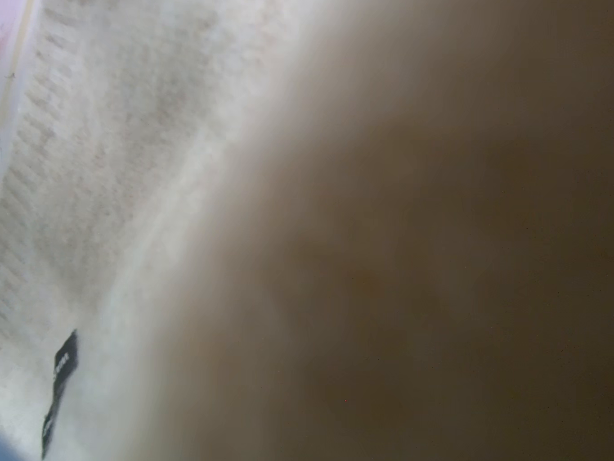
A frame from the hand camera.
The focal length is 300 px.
The left-right offset of the cloth at pixel 159,47 with respect to the end effector is 4.0 centimetres to the left.
To be level with the cloth at pixel 159,47, the gripper must still advance 5.0 centimetres.
